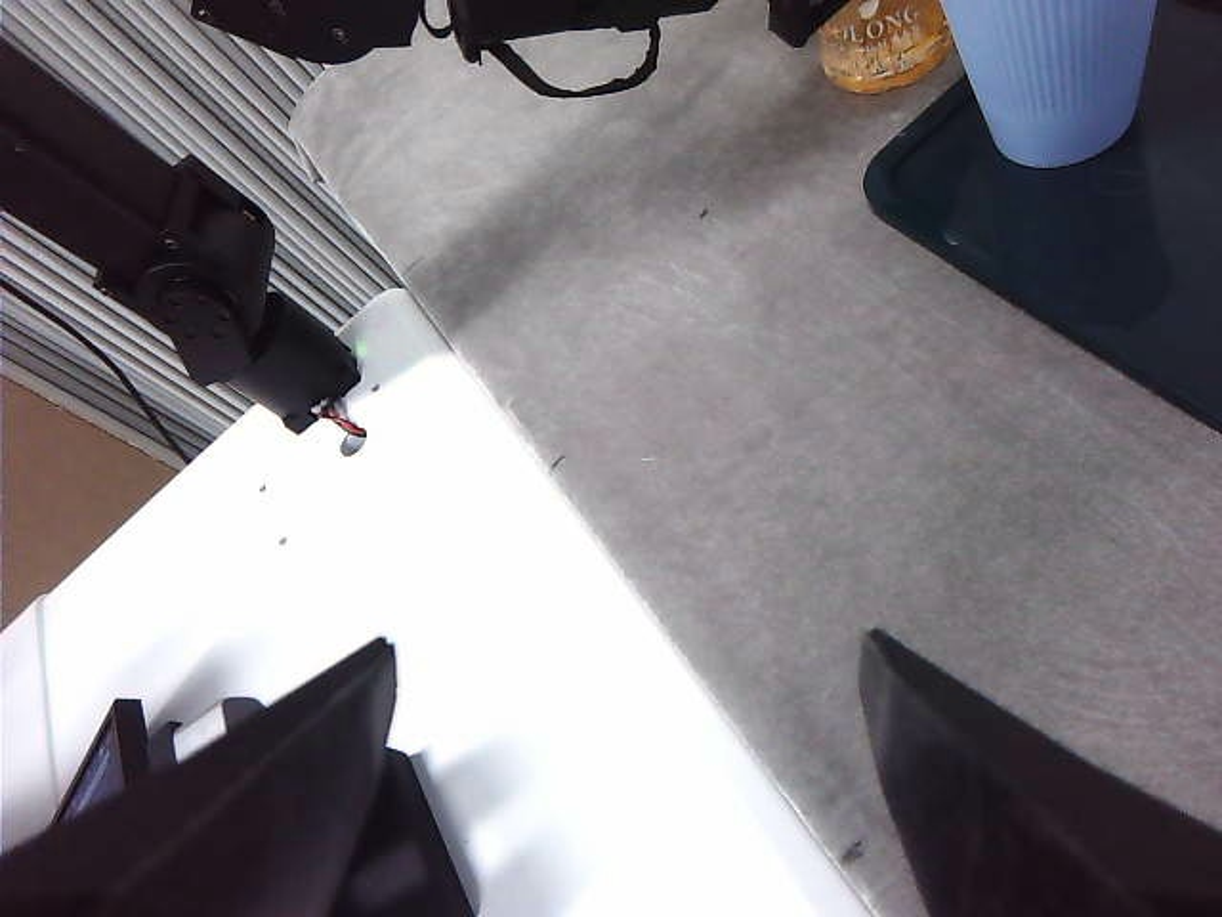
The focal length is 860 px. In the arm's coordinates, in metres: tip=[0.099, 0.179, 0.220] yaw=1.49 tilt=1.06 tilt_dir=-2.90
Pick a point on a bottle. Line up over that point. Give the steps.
Bottle: at (881, 46)
Spot straight below the gripper: (947, 877)
Offset right in the image: about 0.050 m (as if seen from straight overhead; perspective puts the point's pixel left of the landing spot)
Offset up in the image: about 0.348 m
Image right, in the arm's axes = (cos(yaw), sin(yaw)) = (cos(1.49), sin(1.49)) = (0.081, 0.997)
Image up, in the arm's axes = (-sin(yaw), cos(yaw)) = (-0.997, 0.081)
Move = offset right * image right + offset up * image up = 0.050 * (0.081, 0.997) + 0.348 * (-0.997, 0.081) = (-0.343, 0.078) m
New position = tip + move = (0.099, 0.179) + (-0.343, 0.078) = (-0.244, 0.257) m
Length of the move = sqrt((-0.343)^2 + 0.078^2) = 0.352 m
Lined up before the move (within 0.02 m)? 0.352 >= 0.02, so no
